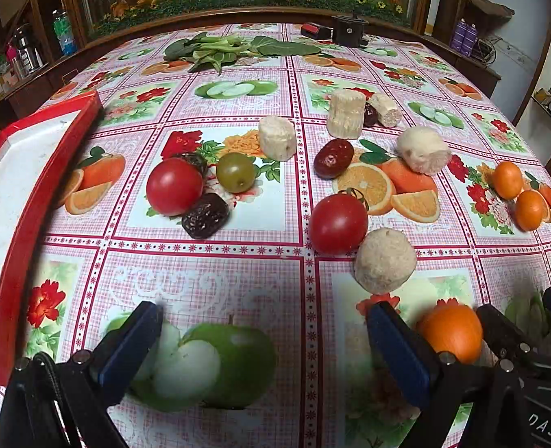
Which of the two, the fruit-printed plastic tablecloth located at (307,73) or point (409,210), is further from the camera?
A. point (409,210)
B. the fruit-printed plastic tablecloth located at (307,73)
B.
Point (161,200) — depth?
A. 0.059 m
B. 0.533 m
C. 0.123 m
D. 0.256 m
C.
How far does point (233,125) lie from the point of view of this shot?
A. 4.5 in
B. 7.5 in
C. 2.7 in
B.
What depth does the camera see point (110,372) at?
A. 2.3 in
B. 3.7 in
A.
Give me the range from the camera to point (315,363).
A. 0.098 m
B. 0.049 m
A.
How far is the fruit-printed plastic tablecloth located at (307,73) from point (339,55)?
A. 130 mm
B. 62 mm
A.
